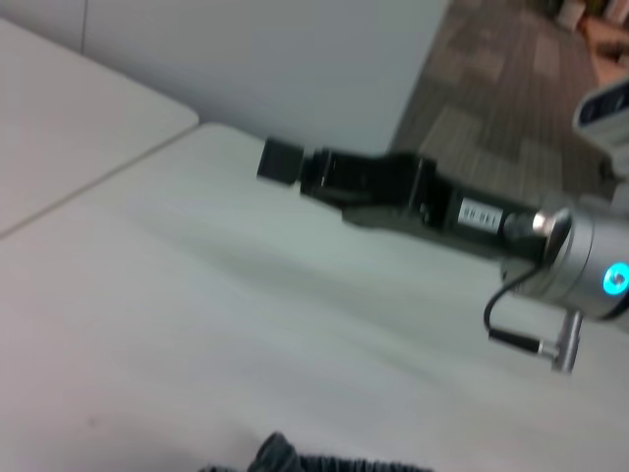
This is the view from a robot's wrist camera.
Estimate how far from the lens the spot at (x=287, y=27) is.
Measured from the camera, the spot at (x=287, y=27) is 63.8 centimetres away.

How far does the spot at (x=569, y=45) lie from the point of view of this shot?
From the viewpoint of this photo, the spot at (x=569, y=45) is 538.9 centimetres away.

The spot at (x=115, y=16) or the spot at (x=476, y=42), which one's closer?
Between the spot at (x=476, y=42) and the spot at (x=115, y=16), the one closer to the camera is the spot at (x=115, y=16).

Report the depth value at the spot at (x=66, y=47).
The scene depth at the spot at (x=66, y=47) is 74.1 centimetres.

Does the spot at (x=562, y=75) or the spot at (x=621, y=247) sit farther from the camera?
When the spot at (x=562, y=75) and the spot at (x=621, y=247) are compared by camera distance, the farther is the spot at (x=562, y=75).

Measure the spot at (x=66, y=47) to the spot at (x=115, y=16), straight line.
The spot at (x=66, y=47) and the spot at (x=115, y=16) are 8.6 centimetres apart.

